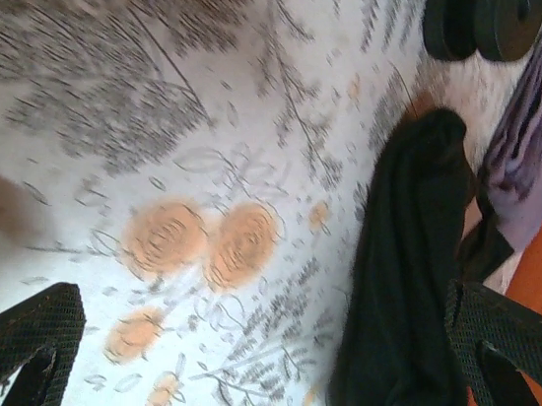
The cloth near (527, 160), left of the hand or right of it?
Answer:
right
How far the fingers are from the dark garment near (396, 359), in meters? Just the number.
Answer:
0.18
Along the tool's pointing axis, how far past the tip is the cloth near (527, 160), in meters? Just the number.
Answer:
0.28
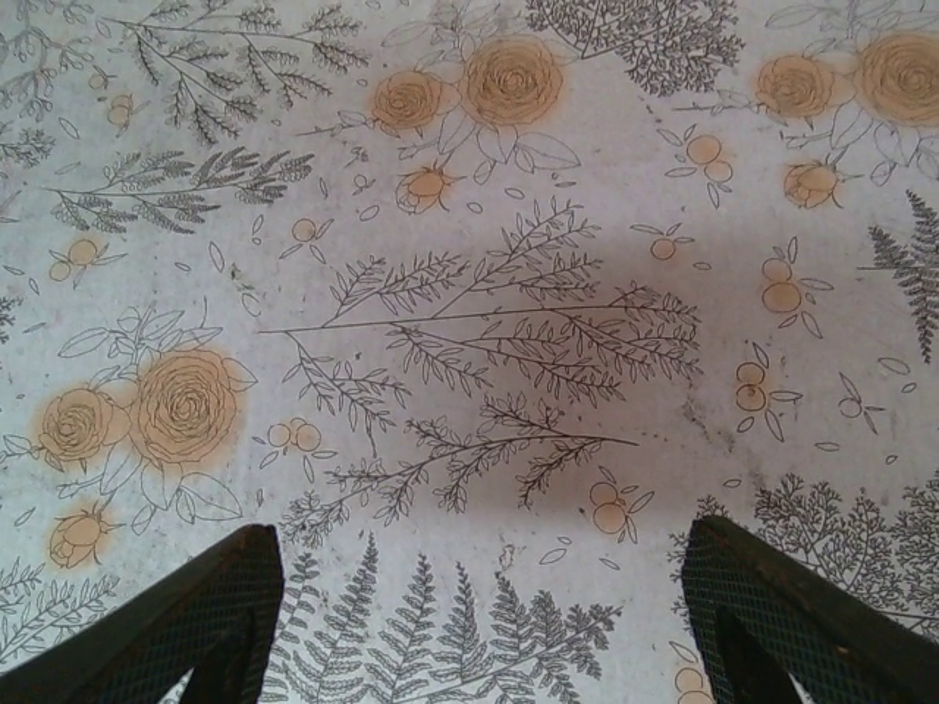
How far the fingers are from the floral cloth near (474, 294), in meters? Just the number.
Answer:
0.12
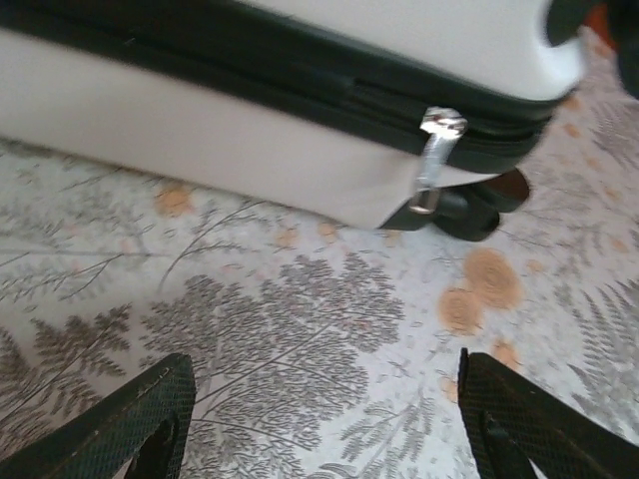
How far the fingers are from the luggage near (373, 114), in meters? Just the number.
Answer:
0.10
